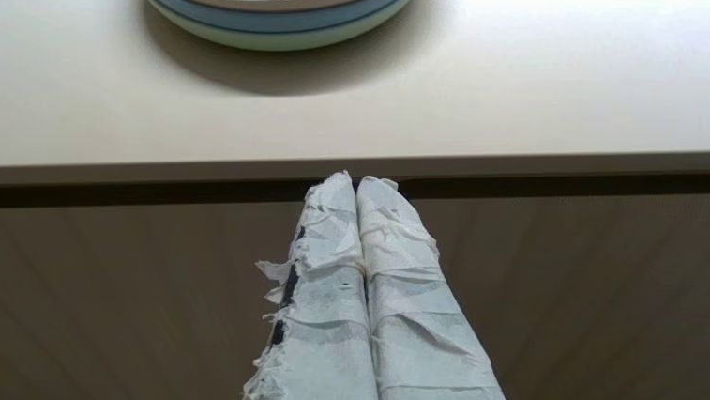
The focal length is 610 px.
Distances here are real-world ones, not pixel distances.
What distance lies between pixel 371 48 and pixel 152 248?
17.4cm

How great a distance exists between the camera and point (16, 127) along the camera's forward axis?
31.1cm

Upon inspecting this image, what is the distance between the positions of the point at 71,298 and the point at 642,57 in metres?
0.385

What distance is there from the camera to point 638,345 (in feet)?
1.709

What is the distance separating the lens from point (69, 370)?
1.654 feet

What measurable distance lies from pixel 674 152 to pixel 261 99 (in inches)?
8.36

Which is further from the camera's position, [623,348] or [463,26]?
[623,348]

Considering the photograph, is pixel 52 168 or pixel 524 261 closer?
pixel 52 168

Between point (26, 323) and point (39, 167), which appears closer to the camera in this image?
point (39, 167)

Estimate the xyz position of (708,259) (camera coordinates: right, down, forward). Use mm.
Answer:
(224, 39, 404)

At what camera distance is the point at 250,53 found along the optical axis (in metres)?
0.353

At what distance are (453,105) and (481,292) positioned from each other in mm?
154

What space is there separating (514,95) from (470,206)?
0.063 m

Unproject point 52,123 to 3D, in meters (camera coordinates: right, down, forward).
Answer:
(-0.162, -0.041, 0.314)

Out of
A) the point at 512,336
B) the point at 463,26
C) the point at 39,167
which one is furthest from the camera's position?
the point at 512,336

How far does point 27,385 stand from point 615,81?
0.536m

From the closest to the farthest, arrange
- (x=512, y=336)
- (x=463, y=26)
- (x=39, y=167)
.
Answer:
(x=39, y=167)
(x=463, y=26)
(x=512, y=336)

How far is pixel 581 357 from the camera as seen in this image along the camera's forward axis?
53.6cm

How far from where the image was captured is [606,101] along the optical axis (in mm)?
335

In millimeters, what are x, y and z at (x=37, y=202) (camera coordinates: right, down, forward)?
(-172, 1, 316)

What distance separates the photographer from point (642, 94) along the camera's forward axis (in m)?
0.340

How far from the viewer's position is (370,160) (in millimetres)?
308

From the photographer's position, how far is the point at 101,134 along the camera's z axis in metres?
0.310
